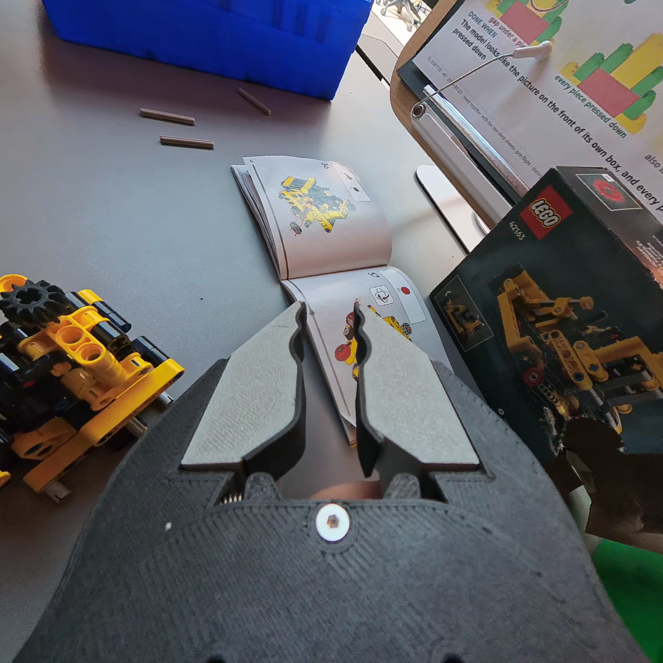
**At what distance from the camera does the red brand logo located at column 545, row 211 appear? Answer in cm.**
15

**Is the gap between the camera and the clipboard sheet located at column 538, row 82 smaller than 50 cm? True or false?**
true

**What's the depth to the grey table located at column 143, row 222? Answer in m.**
0.18

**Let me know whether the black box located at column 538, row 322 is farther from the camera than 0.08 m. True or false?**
true

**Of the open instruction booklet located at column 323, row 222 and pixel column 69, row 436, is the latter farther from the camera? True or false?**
false

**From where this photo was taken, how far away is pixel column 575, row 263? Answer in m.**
0.14

